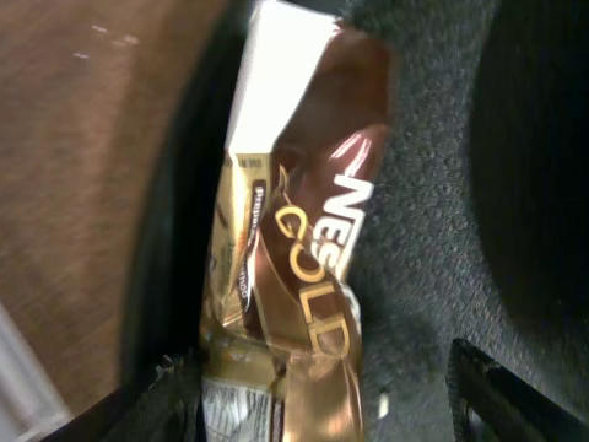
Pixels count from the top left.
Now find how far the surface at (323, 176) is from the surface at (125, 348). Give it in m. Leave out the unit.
0.080

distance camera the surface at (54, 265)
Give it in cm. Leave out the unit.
11.8

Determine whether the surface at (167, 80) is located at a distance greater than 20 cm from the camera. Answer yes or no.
No

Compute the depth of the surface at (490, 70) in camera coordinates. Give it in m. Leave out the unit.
0.089

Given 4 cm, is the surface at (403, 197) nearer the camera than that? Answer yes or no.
No

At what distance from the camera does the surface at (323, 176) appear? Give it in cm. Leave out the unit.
7.8

